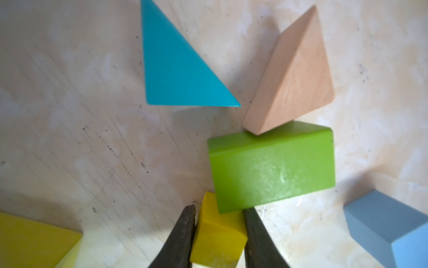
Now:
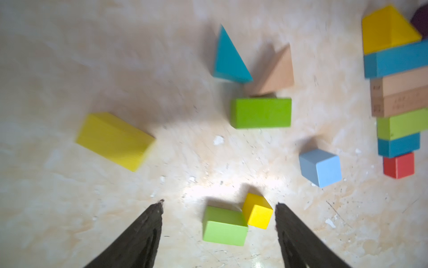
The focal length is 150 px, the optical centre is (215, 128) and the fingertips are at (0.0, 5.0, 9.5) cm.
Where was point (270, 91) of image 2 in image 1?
[283, 122]
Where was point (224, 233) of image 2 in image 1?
out of view
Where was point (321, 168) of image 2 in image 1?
[401, 250]
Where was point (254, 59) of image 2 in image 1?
[241, 56]
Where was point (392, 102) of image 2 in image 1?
out of view
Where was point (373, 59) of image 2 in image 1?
out of view
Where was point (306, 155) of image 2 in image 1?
[360, 212]
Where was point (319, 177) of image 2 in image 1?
[398, 264]
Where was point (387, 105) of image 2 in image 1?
out of view
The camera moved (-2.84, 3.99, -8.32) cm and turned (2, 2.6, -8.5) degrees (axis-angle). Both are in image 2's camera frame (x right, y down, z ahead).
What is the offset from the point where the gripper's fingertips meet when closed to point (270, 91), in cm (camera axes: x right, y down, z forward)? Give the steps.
In image 1: (283, 122)
Lens distortion: small
With the camera's turn undone = (283, 122) rotated by (-2, -2.6, 8.5) degrees = (275, 137)
Disparity in y = 137 − 91 = 46 px
Pixels from centre = 137 − 128 = 9 px
Depth = (focal length × move down − pixels from centre × move ahead) / disparity = (150 × 3.99 − 9 × (-8.32)) / 46 = (598.5 − (-74.88)) / 46 = 673.38 / 46 = 14.6 cm
Right of the camera ≈ 5.4 cm
Down from the camera ≈ -3.4 cm
Offset = (right, down, depth) − fingertips = (5.4, -3.4, 14.6) − (0.0, 5.0, 9.5) = (5.4, -8.4, 5.1) cm
Between the fingers? no
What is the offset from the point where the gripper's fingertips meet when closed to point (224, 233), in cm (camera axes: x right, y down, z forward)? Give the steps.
In image 1: out of view, so can't triangulate
Depth by eye ≈ 17.2 cm
Right of the camera ≈ 1.1 cm
Down from the camera ≈ 11.3 cm
Offset = (right, down, depth) − fingertips = (1.1, 11.3, 17.2) − (0.0, 5.0, 9.5) = (1.1, 6.3, 7.7) cm
Between the fingers? no
